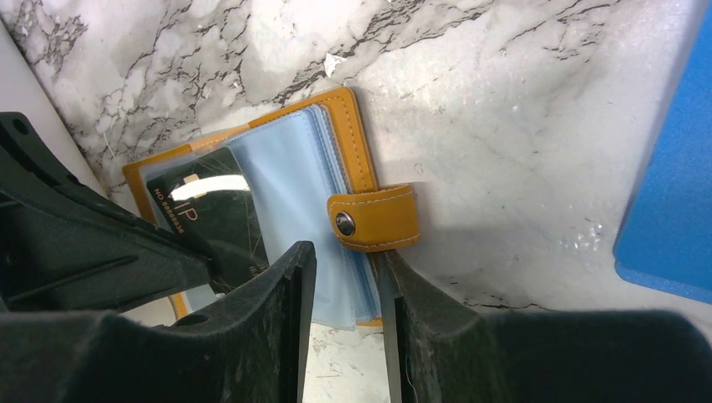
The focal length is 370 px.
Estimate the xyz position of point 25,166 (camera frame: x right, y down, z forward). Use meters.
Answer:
(-0.151, -0.017, 0.163)

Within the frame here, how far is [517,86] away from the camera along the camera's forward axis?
114 millimetres

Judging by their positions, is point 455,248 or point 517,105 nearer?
point 517,105

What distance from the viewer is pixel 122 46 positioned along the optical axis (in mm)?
214

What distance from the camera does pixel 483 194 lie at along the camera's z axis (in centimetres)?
12.8

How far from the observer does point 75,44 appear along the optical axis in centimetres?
24.0

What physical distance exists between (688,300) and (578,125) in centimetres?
6.0

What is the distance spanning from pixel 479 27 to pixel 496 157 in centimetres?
4.2

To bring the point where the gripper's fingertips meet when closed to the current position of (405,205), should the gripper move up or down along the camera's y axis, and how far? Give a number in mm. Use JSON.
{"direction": "up", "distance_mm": 18}

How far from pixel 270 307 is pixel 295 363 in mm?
31

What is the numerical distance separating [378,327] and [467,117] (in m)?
0.101

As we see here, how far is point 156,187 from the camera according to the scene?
0.185 m

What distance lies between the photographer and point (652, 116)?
0.099 metres

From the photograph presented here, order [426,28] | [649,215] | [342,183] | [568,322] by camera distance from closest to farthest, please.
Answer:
[568,322] → [649,215] → [426,28] → [342,183]

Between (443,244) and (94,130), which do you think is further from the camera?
(94,130)

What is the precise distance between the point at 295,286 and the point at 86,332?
76mm

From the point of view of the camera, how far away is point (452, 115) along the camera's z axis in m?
0.126

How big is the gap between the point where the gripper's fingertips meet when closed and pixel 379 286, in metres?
0.021

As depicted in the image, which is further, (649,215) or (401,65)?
(401,65)

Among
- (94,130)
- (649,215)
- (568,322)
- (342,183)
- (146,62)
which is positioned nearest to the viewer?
(568,322)

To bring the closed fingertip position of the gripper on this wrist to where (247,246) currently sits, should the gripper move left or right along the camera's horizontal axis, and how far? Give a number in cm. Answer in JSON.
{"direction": "left", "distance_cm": 4.9}

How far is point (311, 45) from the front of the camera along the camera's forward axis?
0.148 meters

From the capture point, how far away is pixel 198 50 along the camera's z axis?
182 mm

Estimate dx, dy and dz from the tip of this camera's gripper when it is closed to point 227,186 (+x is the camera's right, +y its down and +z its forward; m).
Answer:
(-0.057, -0.027, 0.023)

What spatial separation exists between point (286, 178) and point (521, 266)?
0.099 meters

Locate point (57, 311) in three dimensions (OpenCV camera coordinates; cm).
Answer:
(-14.0, 5.0, 16.8)

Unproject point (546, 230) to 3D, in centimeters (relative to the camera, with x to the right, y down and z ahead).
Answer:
(6.2, 0.9, 12.0)
